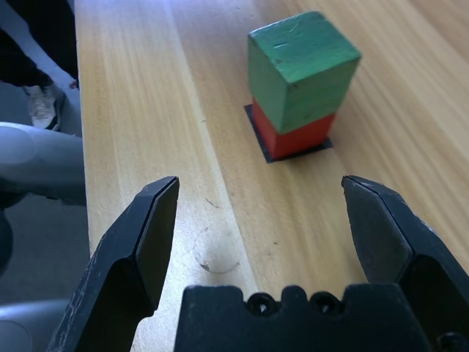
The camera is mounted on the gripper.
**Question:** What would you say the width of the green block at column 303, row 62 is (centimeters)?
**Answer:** 6.1 cm

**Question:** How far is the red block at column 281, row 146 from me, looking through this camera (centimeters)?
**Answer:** 18.6 cm

